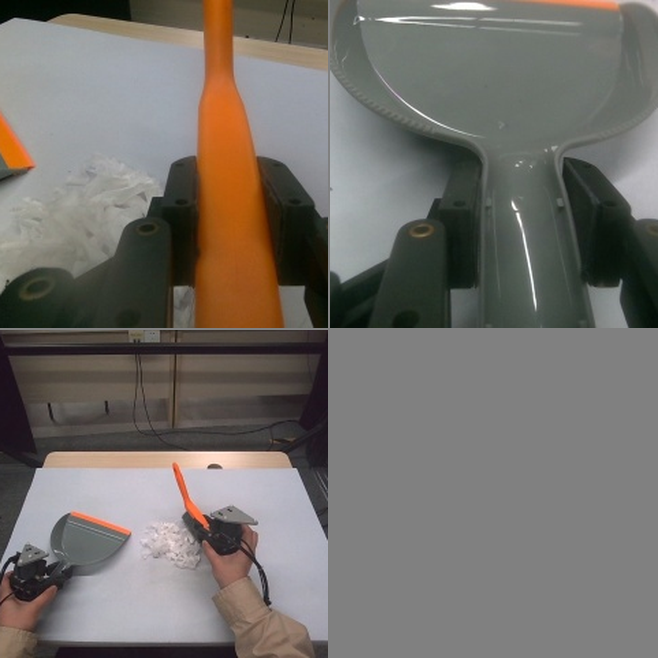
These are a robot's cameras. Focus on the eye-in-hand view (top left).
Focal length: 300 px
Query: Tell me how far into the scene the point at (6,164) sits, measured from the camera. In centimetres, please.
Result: The point at (6,164) sits about 23.6 centimetres away.
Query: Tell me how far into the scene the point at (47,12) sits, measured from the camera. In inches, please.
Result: I'd say 35.7 inches.
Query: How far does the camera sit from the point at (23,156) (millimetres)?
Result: Estimated at 245 millimetres.
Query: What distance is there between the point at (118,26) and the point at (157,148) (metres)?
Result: Looks like 0.335 metres.
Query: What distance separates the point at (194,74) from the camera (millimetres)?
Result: Approximately 315 millimetres.
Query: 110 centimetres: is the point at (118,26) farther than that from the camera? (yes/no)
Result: No
